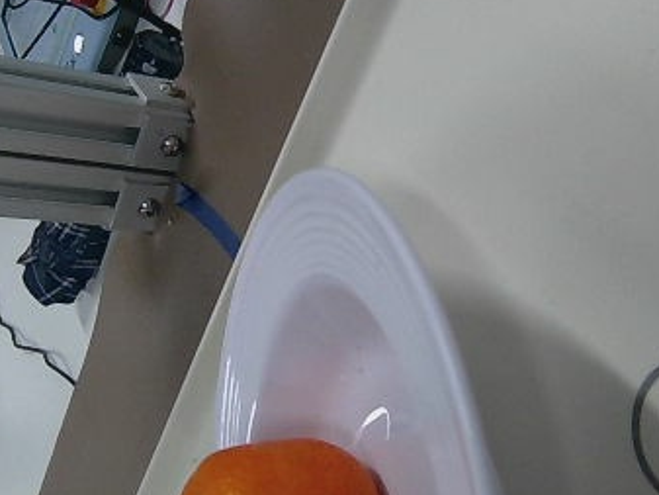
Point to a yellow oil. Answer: Not in view.
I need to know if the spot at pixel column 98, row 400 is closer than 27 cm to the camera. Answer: No.
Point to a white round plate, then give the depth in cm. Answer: column 335, row 323, 24.6 cm
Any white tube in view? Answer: No.
